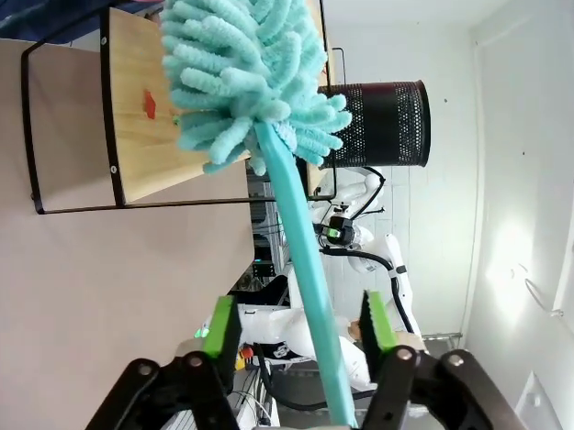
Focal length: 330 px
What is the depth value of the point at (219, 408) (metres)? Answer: It's roughly 0.081m from the lens.
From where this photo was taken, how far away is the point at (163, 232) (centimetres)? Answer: Roughly 62.9cm.
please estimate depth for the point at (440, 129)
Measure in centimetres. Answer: Roughly 340.5cm.
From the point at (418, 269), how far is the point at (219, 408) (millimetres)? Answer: 4237mm or so.
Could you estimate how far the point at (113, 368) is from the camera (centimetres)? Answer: Looks like 44.7cm.
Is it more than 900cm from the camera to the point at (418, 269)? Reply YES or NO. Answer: NO.
